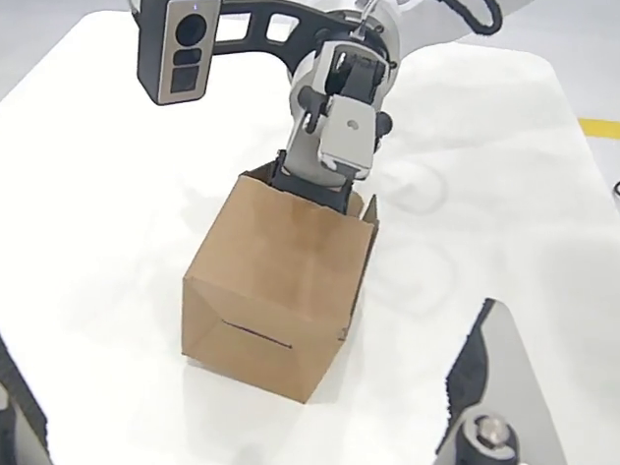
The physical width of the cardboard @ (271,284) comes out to 80 mm.
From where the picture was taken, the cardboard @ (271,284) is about 228 mm away.
